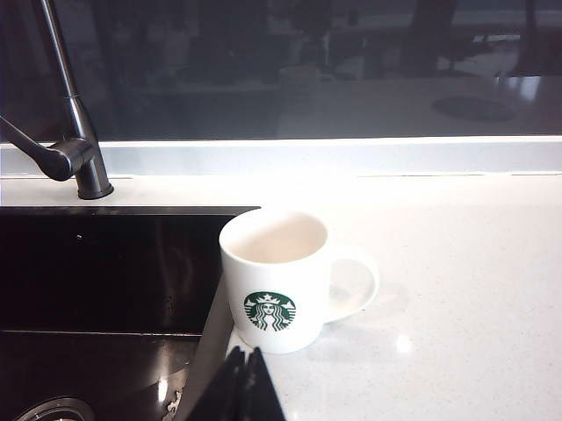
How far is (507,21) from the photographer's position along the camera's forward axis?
0.53 m

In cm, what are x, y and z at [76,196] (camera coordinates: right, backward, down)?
(-30.5, -58.5, -1.8)

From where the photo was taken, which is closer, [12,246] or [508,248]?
[508,248]

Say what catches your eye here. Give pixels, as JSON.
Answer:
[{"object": "round drain", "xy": [39, 410]}]

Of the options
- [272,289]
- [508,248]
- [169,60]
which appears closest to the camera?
[272,289]

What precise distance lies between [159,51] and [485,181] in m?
0.51

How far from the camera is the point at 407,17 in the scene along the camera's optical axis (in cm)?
53.7

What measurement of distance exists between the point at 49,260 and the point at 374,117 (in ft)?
1.65

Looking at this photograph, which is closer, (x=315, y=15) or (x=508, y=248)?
(x=508, y=248)

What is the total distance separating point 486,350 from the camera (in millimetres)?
314

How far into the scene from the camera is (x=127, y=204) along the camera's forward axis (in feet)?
1.83

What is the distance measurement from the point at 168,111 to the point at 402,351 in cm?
48.2

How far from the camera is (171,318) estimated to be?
23.15 inches

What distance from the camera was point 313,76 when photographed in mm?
579

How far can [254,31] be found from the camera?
1.820 feet

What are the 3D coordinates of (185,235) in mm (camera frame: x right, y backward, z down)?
(-132, -524, 34)

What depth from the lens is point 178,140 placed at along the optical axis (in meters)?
0.63

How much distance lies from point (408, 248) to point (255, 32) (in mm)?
358
